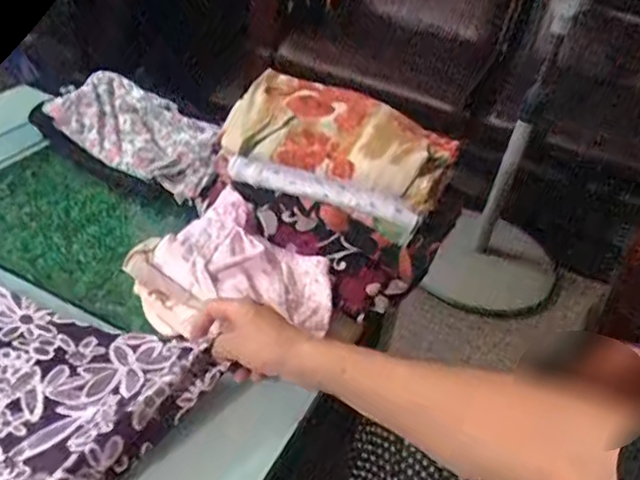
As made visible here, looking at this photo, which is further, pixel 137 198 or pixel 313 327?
pixel 137 198

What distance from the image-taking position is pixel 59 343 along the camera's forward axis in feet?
1.884

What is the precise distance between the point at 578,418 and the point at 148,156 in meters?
0.637

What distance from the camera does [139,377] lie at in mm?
524

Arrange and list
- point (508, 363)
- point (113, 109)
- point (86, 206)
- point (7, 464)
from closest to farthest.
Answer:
point (7, 464), point (86, 206), point (113, 109), point (508, 363)

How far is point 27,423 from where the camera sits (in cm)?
50.4

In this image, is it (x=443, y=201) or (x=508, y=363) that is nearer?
(x=443, y=201)

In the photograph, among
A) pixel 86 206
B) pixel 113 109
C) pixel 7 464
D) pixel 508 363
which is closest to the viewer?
pixel 7 464

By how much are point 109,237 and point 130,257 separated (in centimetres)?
12.5

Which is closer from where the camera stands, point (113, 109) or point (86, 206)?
point (86, 206)

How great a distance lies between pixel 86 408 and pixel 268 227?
0.299 metres

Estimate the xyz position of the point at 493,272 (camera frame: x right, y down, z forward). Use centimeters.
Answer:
(38.6, 7.1, 131.2)

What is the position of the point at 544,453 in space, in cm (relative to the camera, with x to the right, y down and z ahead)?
(13.9, 13.3, 36.8)

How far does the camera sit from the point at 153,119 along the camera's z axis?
2.936 feet

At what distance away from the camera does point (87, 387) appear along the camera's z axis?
0.526 meters

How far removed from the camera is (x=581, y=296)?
1.284m

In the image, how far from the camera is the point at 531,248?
4.411 ft

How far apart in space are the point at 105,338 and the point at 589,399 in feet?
1.424

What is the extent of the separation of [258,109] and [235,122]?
34 mm

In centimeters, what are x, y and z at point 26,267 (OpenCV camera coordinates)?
(-34.7, 3.3, 70.0)

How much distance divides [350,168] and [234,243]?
15.5cm

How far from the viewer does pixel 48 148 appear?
877mm

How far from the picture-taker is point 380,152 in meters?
0.645
